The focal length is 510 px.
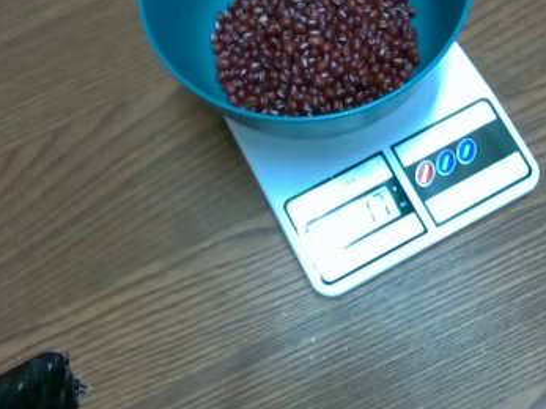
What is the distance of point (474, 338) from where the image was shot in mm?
283

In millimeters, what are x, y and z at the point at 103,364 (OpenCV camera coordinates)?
(-101, 96, 316)

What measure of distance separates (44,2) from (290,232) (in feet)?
0.886

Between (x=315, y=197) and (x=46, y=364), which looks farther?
(x=315, y=197)

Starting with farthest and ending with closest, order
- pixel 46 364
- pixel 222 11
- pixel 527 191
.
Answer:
pixel 222 11
pixel 527 191
pixel 46 364

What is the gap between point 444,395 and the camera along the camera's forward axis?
0.278 meters

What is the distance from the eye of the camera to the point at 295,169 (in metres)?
0.310

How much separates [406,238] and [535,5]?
0.194 m

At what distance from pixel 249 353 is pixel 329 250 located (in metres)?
0.077

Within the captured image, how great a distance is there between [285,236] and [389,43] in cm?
13.1

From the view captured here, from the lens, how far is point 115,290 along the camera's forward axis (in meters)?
0.328

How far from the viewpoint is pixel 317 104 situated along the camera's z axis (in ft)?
0.916

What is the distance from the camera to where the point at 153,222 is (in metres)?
0.337

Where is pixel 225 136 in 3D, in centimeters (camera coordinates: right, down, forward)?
(-3.1, -4.6, 34.6)

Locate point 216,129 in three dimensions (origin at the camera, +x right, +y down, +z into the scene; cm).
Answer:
(-3.7, -5.0, 34.9)

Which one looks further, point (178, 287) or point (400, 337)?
point (178, 287)

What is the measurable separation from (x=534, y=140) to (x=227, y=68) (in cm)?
19.6

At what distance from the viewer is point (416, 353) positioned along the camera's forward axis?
0.287 metres

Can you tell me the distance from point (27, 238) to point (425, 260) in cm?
25.6

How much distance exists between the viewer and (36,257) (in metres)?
0.344

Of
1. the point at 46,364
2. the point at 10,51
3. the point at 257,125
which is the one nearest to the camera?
the point at 46,364

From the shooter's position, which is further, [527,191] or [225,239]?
[225,239]

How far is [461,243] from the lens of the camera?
0.983 ft
